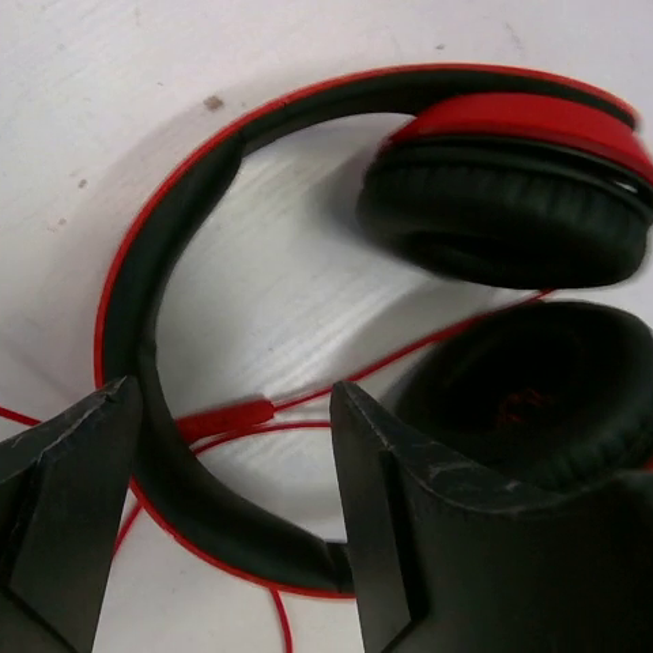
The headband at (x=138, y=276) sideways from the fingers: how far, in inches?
Left: 1.2 inches

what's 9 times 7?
sixty-three

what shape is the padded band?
a curved c shape

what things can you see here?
headphones, a red cable, a white surface and black gripper fingers

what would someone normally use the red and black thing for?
it's normally used for listening to music or other audio.

